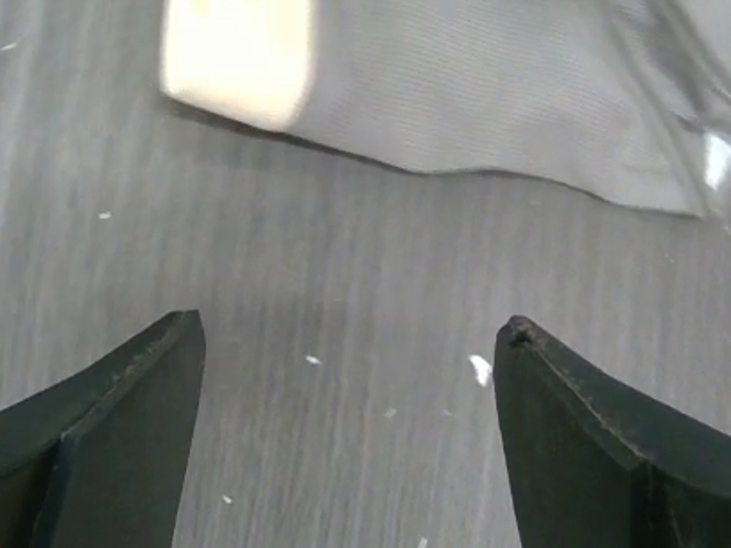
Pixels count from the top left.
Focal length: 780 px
the surface at 90,496 distance from lens: 9.1 cm
the surface at 545,217 distance from lens: 28.3 cm
the surface at 43,341 distance from lens: 21.5 cm
the surface at 475,468 distance from lens: 27.4 cm
the surface at 710,360 distance from lens: 31.8 cm
the surface at 662,156 distance from lens: 30.6 cm
the surface at 626,190 distance from lens: 29.8 cm
Euclidean the surface at 710,360–the surface at 90,496: 28.6 cm
